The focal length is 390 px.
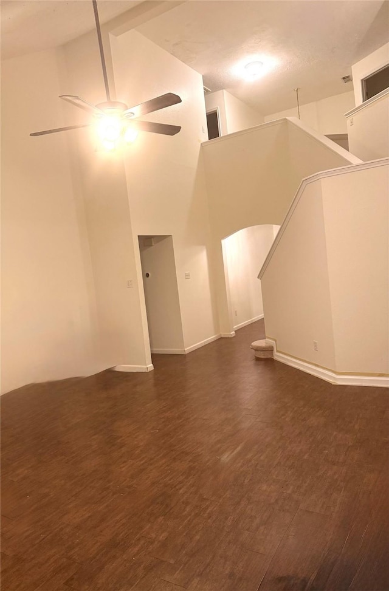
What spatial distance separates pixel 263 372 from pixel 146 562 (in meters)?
3.44

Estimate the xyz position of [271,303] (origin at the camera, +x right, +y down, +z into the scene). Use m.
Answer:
(1.16, 0.12, 5.80)

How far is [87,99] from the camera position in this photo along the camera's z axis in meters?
5.93

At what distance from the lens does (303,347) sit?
199 inches

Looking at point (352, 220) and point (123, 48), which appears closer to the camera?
point (352, 220)

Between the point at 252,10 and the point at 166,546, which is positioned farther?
the point at 252,10

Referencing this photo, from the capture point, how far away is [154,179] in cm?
640

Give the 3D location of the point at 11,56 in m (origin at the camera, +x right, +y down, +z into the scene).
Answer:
(-2.42, -3.17, 5.12)

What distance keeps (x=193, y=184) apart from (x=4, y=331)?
14.1 feet

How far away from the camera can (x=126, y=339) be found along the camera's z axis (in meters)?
6.20

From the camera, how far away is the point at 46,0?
4.14 meters

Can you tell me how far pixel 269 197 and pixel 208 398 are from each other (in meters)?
4.10

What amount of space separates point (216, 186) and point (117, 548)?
654cm

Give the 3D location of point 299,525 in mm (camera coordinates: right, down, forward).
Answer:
(620, 1352, 2275)

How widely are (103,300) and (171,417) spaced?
2.81m

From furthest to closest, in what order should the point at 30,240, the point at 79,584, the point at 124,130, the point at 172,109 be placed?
the point at 172,109
the point at 30,240
the point at 124,130
the point at 79,584

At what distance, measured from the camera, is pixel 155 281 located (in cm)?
707

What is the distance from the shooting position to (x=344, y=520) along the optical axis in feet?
7.44

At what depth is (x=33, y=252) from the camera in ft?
17.6

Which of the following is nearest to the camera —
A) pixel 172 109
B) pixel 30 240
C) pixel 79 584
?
pixel 79 584

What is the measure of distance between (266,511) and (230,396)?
6.93ft

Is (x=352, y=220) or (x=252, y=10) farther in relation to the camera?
(x=252, y=10)

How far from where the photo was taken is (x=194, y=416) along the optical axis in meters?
4.09
